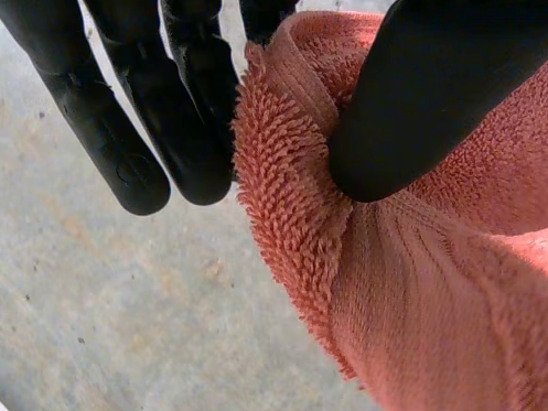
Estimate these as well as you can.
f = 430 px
> Say the depth of the point at <210, 245>.
61.6 cm.
> Depth of the point at <72, 158> from the viewer?
60.5 cm.
> How far does the point at <55, 111> lie from the point of view of this shot?
61.1 cm.
> distance from camera to the point at <100, 203>?
60.2 cm.
